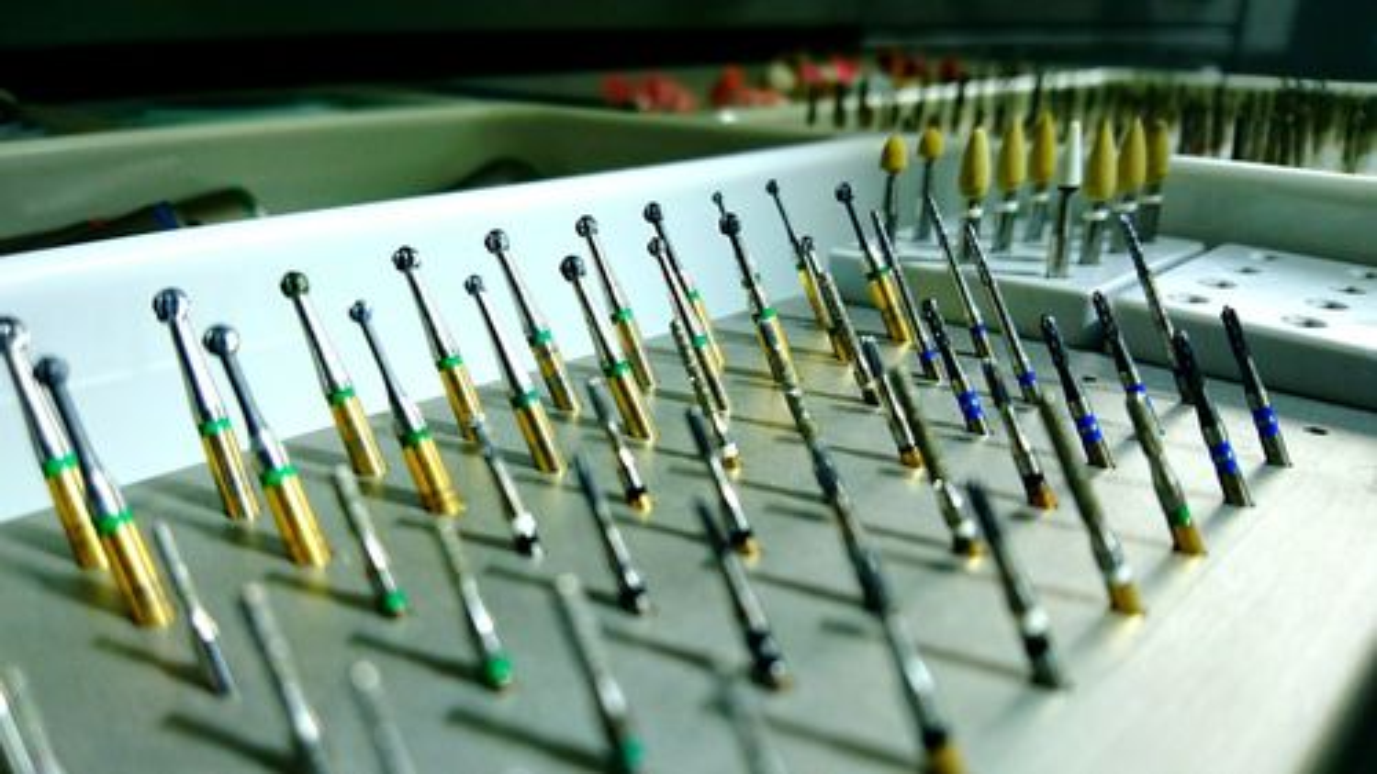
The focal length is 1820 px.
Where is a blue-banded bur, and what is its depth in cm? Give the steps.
Position in the image: (1213, 425)
Edge pixels: (1177, 331), (1240, 505)
Span in pixels = √((1240 − 1177)² + (505 − 331)²) = 185 px
Actual span ≈ 1.5 cm
Depth = focal length × actual span ÷ span in pixels = 1820 × 1.5 ÷ 185 = 14.8 cm
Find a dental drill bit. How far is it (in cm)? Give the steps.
Position in the image: (108, 510)
Edge pixels: (45, 359), (158, 626)
Span in pixels = √((158 − 45)² + (626 − 359)²) = 290 px
Actual span ≈ 2.1 cm
Depth = focal length × actual span ÷ span in pixels = 1820 × 2.1 ÷ 290 = 13.2 cm
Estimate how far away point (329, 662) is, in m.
0.126
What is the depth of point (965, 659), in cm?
12.4
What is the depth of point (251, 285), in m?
0.159
